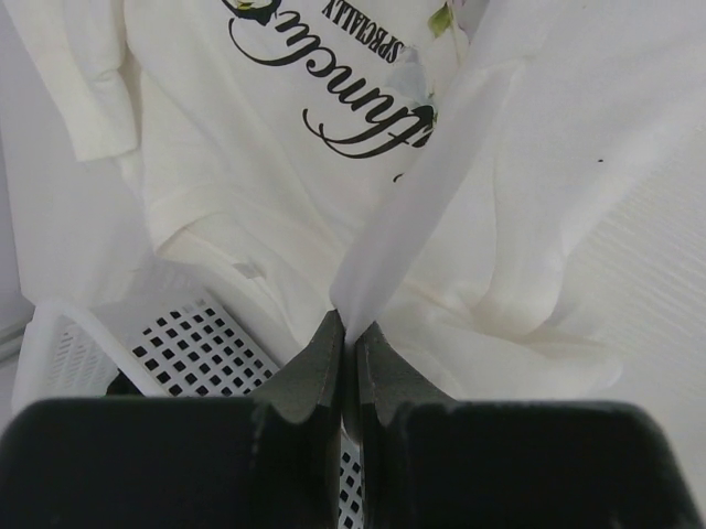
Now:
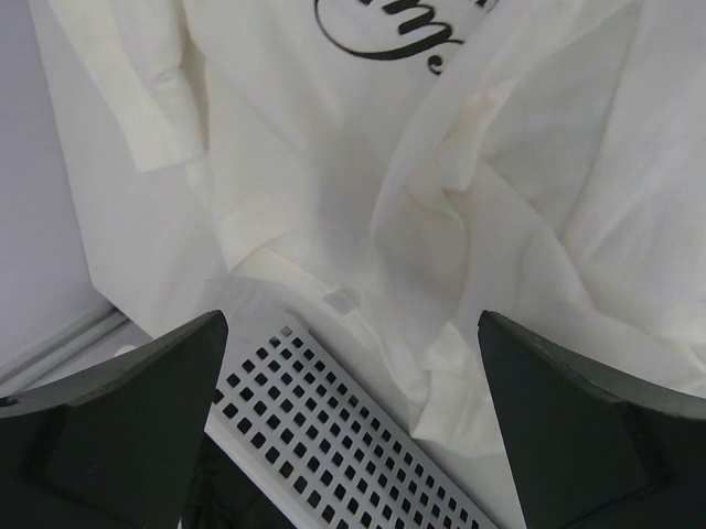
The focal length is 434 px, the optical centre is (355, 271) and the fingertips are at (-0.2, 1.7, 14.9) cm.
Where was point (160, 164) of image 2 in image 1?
[97, 156]
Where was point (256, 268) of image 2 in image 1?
[179, 251]
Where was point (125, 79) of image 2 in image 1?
[70, 81]
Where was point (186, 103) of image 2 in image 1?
[123, 103]
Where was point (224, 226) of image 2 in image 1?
[152, 210]
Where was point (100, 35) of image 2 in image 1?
[52, 44]
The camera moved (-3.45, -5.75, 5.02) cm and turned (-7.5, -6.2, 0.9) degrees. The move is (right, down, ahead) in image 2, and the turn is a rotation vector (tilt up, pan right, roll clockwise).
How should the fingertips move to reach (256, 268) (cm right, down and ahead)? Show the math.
In image 1: (179, 251)
Lens distortion: small
With the camera's turn undone = (179, 251) rotated by (7.5, 6.2, -0.9) degrees = (229, 198)
Disparity in y = 198 − 268 = -70 px
Pixels from centre = 198 − 271 = -73 px
Depth = (focal length × move down − pixels from centre × move ahead) / disparity = (434 × (-5.75) − (-73) × 5.02) / (-70) = (-2495.5 − (-366.46)) / (-70) = -2129.04 / (-70) = 30.4 cm
Right of the camera = (x − centre x) × depth / focal length = (256 − 355) × 30.4 / 434 = -6.9 cm
Down from the camera = (y − centre y) × depth / focal length = (268 − 271) × 30.4 / 434 = -0.2 cm
From the fingertips = (right, down, depth) − fingertips = (-6.9, -0.2, 30.4) − (-0.2, 1.7, 14.9) = (-6.7, -1.9, 15.5) cm
Is that point where the fingertips would close? no
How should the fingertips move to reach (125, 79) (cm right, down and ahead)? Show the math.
In image 1: (70, 81)
Lens distortion: small
With the camera's turn undone = (70, 81) rotated by (7.5, 6.2, -0.9) degrees = (114, 28)
Disparity in y = 28 − 79 = -51 px
Pixels from centre = 28 − 271 = -243 px
Depth = (focal length × move down − pixels from centre × move ahead) / disparity = (434 × (-5.75) − (-243) × 5.02) / (-51) = (-2495.5 − (-1219.86)) / (-51) = -1275.64 / (-51) = 25.0 cm
Right of the camera ≈ -13.4 cm
Down from the camera ≈ -11.2 cm
From the fingertips = (right, down, depth) − fingertips = (-13.4, -11.2, 25.0) − (-0.2, 1.7, 14.9) = (-13.2, -12.9, 10.1) cm
Is that point where the fingertips would close? no
